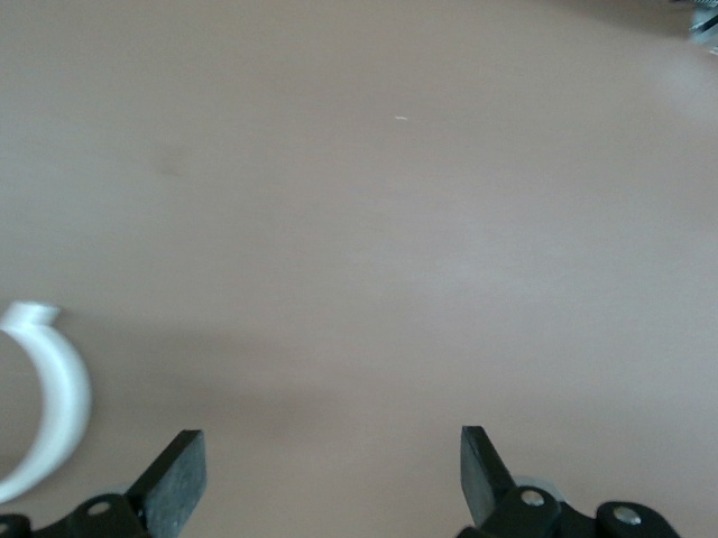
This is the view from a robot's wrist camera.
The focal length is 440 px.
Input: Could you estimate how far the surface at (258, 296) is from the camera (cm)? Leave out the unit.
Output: 40
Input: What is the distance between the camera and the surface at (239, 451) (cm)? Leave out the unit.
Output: 39
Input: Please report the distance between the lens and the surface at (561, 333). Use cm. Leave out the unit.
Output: 43
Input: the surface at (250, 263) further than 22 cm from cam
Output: Yes.
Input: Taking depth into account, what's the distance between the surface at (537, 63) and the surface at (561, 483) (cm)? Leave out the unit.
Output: 42
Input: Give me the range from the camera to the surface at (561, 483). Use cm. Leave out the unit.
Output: 43
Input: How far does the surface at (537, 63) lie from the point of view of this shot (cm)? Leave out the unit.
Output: 43
